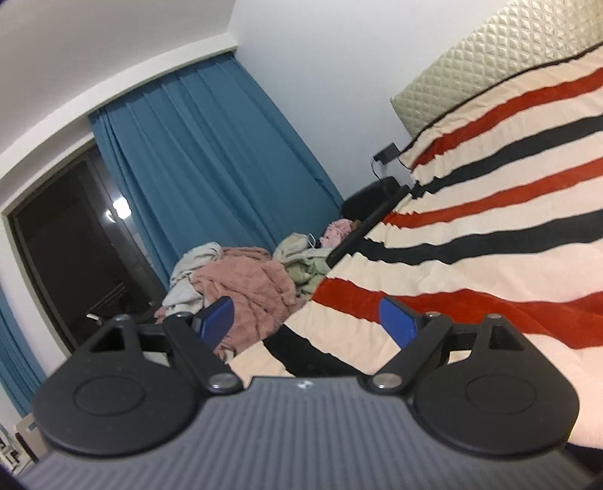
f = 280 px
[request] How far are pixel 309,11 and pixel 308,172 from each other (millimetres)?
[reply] 1248 millimetres
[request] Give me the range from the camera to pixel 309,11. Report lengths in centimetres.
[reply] 134.6 centimetres
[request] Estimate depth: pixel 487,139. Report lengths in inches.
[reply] 30.9 inches
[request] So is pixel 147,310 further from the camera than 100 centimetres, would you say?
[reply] Yes
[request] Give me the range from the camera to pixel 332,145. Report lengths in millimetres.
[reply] 2002 millimetres
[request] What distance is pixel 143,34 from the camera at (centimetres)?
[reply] 144.1 centimetres
